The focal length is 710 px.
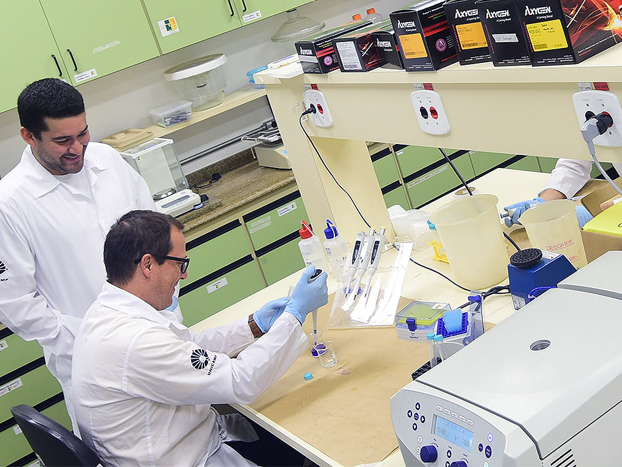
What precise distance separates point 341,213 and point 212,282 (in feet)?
4.66

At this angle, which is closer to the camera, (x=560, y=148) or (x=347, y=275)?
(x=560, y=148)

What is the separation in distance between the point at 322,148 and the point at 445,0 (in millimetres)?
845

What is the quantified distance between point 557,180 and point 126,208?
60.7 inches

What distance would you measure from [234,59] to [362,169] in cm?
210

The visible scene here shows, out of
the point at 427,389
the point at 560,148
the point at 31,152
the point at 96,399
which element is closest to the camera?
the point at 427,389

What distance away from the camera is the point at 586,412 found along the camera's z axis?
1053mm

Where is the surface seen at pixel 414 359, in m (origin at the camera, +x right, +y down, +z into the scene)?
(0.25, 0.31, 1.74)

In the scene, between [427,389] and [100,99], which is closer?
[427,389]

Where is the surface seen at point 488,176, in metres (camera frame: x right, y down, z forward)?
(0.69, -0.22, 2.77)

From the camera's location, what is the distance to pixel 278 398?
1.81 m

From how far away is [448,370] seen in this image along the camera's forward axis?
1234mm

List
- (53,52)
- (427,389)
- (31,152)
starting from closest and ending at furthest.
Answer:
(427,389) → (31,152) → (53,52)

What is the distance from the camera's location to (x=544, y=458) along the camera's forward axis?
1.03m

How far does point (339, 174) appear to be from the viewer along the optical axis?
2417 millimetres

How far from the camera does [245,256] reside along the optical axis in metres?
3.77

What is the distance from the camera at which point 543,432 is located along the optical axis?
3.37 feet

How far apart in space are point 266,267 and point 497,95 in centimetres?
246

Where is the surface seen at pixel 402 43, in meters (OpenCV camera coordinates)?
(0.22, -0.45, 1.68)

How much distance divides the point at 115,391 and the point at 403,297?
0.83 m

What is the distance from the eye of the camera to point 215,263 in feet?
12.1

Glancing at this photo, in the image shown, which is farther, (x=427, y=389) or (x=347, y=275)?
(x=347, y=275)

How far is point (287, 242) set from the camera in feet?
12.8
